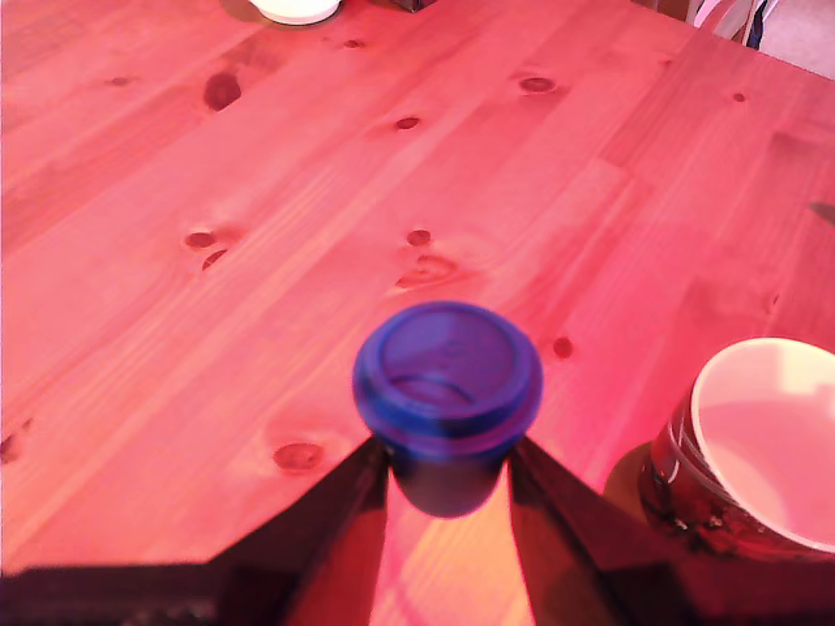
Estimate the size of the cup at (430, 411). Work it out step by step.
Physical size ≈ 3.6 cm
Endpoints: (394, 475), (488, 311)
Size in pixels = √((488 - 394)² + (475 - 311)²) = 189 px
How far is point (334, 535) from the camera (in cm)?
8.9
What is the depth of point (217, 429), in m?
0.282
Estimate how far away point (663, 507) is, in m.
0.246
